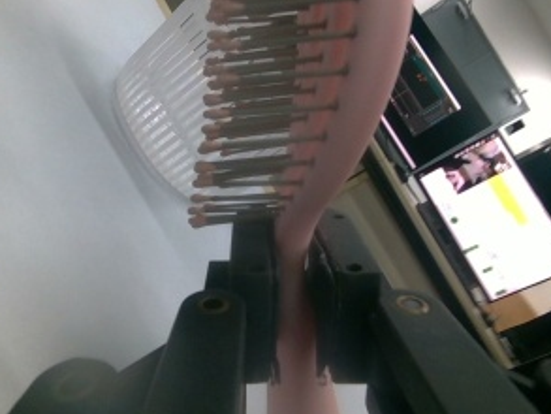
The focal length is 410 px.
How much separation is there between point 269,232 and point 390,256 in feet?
4.80

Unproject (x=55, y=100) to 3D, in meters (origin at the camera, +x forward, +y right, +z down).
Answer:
(0.226, -0.126, -0.061)

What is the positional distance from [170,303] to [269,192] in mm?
158

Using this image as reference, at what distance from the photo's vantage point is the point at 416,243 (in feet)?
4.74

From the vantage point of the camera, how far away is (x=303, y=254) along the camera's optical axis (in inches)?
3.47

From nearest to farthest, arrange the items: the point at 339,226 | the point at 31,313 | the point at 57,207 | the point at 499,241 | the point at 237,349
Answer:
the point at 237,349 → the point at 339,226 → the point at 31,313 → the point at 57,207 → the point at 499,241

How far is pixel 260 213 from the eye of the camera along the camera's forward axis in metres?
0.09

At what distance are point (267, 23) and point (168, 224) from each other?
20.1 centimetres

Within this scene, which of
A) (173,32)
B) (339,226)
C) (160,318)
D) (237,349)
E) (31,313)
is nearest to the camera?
(237,349)

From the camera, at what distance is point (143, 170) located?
26.7 centimetres

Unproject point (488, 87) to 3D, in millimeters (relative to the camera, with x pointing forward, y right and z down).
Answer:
(3618, 1822, -1026)

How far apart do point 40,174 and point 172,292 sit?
0.304 feet

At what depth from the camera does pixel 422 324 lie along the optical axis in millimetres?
68

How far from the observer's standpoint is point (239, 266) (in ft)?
0.26

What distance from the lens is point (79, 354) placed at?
0.16 m

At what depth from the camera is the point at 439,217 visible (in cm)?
170.1

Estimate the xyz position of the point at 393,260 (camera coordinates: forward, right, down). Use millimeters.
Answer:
(1480, 421, 192)

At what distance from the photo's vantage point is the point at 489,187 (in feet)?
5.37

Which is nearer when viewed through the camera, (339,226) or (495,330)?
(339,226)

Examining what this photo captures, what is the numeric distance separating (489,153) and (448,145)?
151 mm

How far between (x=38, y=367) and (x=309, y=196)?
0.418ft

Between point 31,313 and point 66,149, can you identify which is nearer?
point 31,313
